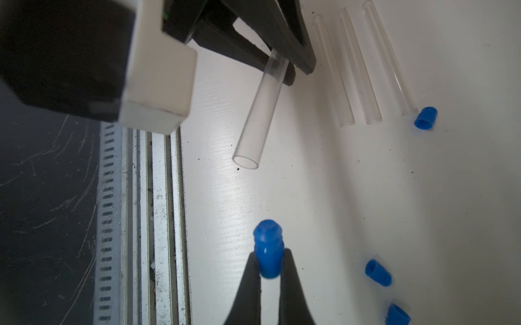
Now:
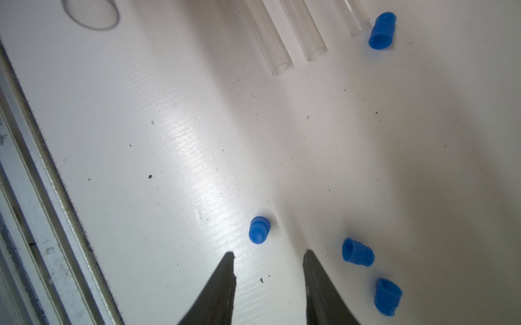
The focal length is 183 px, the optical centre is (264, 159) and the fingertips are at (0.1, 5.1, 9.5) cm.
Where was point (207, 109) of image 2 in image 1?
[288, 136]
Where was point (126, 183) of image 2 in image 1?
[221, 168]
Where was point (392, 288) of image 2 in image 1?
[403, 313]
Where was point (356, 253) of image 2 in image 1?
[376, 272]
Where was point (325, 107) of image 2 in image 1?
[373, 157]
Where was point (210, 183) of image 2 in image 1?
[277, 185]
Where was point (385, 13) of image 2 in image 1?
[429, 107]
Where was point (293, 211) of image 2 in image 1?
[332, 226]
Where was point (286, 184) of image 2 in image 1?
[331, 204]
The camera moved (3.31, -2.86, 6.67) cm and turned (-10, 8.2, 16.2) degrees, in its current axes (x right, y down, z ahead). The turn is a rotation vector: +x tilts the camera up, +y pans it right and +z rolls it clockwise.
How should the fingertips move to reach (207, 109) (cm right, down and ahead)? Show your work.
Same point in image 1: (288, 136)
Lens distortion: small
With the camera's turn undone = (288, 136) rotated by (10, -8.2, -16.2) degrees = (250, 101)
Shift in x = 250 - 207 = 43 px
Pixels from centre = 250 - 264 = -14 px
Depth = (focal length · move right - pixels from centre · move ahead) / shift = (183 · 3.31 - (-14) · 6.67) / 43 = (605.73 - (-93.38)) / 43 = 699.11 / 43 = 16.3 cm
Right of the camera ≈ -5.1 cm
Down from the camera ≈ -4.2 cm
Offset = (right, down, depth) - fingertips = (-5.1, -4.2, 16.3) - (0.1, 5.1, 9.5) = (-5.2, -9.3, 6.8) cm
If I closed now, would that point be between the fingertips? no
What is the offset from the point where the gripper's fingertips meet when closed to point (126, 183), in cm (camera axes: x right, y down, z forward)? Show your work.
Same point in image 1: (221, 168)
Lens distortion: small
With the camera's turn undone = (221, 168) rotated by (10, -8.2, -16.2) degrees = (192, 152)
Shift in x = 192 - 126 = 66 px
Pixels from centre = 192 - 264 = -72 px
Depth = (focal length · move right - pixels from centre · move ahead) / shift = (183 · 3.31 - (-72) · 6.67) / 66 = (605.73 - (-480.24)) / 66 = 1085.97 / 66 = 16.5 cm
Right of the camera = (x - centre x) · depth / focal length = (126 - 264) · 16.5 / 183 = -12.4 cm
Down from the camera = (y - centre y) · depth / focal length = (183 - 159) · 16.5 / 183 = 2.2 cm
Offset = (right, down, depth) - fingertips = (-12.4, 2.2, 16.5) - (0.1, 5.1, 9.5) = (-12.5, -2.9, 7.0) cm
If I closed now, would that point be between the fingertips? no
